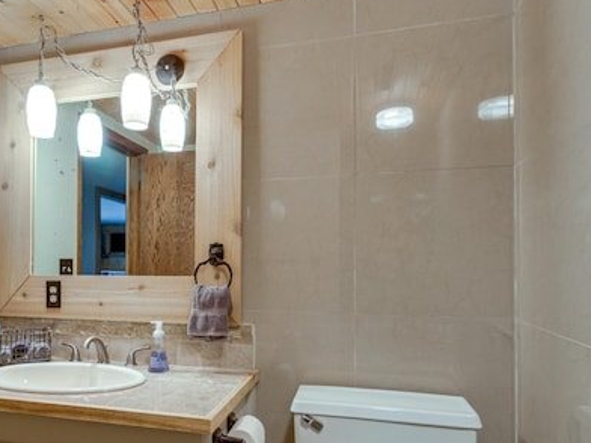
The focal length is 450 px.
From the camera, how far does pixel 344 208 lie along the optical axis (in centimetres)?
153

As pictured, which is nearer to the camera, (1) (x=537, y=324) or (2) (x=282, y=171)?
(1) (x=537, y=324)

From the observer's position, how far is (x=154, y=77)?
1.66 metres

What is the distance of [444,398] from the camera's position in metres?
1.38

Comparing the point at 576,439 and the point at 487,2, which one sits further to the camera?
the point at 487,2

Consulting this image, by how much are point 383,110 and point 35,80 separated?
137 centimetres

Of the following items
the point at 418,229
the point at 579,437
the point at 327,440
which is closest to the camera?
the point at 579,437

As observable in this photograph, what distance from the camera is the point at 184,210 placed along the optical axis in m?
1.61

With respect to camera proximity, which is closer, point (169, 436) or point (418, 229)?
point (169, 436)

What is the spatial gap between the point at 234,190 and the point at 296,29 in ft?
1.95

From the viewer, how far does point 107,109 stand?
1714 mm

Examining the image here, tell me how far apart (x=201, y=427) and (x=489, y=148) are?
117 cm

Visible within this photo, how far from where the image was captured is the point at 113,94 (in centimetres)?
171

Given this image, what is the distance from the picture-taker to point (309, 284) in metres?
1.53

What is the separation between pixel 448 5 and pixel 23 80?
5.25ft

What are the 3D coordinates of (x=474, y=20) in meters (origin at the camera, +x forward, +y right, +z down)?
(1.53, 0.53, -0.62)

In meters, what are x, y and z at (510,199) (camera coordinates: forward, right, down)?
(1.48, 0.63, -0.06)

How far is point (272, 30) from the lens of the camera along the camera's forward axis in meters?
1.63

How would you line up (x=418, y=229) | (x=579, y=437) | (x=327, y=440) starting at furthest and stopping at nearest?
(x=418, y=229) → (x=327, y=440) → (x=579, y=437)

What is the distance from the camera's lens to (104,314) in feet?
5.29

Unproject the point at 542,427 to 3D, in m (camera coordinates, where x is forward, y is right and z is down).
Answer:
(1.26, 0.63, 0.54)

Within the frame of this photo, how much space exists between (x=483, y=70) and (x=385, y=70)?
0.94 feet

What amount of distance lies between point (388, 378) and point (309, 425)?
0.33 metres
